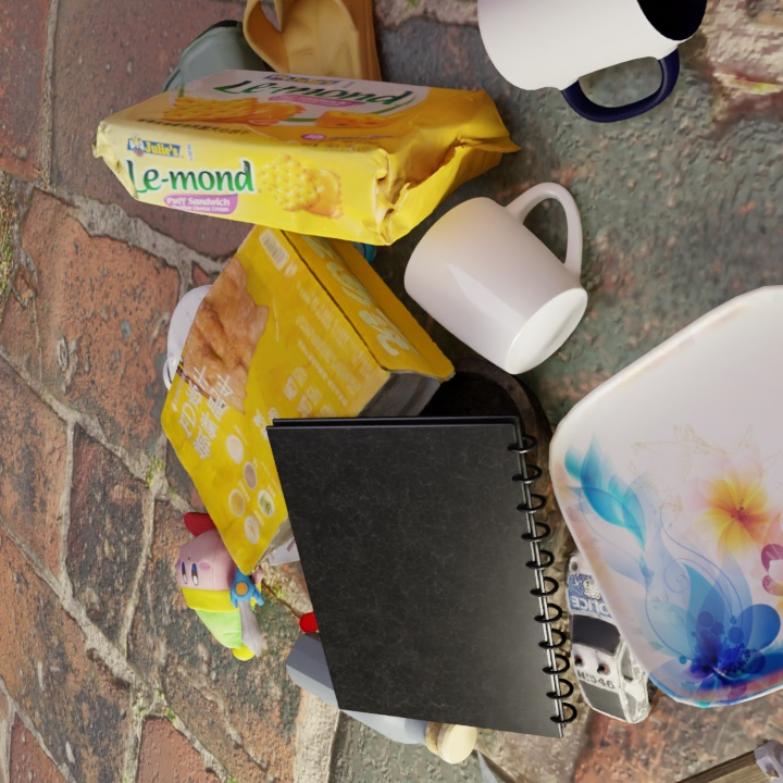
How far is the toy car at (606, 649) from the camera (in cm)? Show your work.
Opposite edges: (567, 565), (648, 715)
Physical size ≈ 10.3 cm
Size in the image = √((648 - 567)² + (715 - 565)²) = 170 px
Focal length ≈ 1000 px
Depth = focal length · physical size / size in the image = 1000 · 10.3 / 170 = 60.6 cm
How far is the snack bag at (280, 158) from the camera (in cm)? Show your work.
Opposite edges: (98, 125), (499, 163)
Physical size ≈ 26.5 cm
Size in the image = √((499 - 98)² + (163 - 125)²) = 403 px
Depth = focal length · physical size / size in the image = 1000 · 26.5 / 403 = 65.8 cm
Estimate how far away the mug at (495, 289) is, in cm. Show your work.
Opposite edges: (528, 189), (527, 371)
Physical size ≈ 11.4 cm
Size in the image = √((528 - 527)² + (371 - 189)²) = 182 px
Depth = focal length · physical size / size in the image = 1000 · 11.4 / 182 = 62.6 cm
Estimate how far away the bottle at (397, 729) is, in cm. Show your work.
Opposite edges: (290, 649), (468, 755)
Physical size ≈ 15.8 cm
Size in the image = √((468 - 290)² + (755 - 649)²) = 207 px
Depth = focal length · physical size / size in the image = 1000 · 15.8 / 207 = 76.3 cm
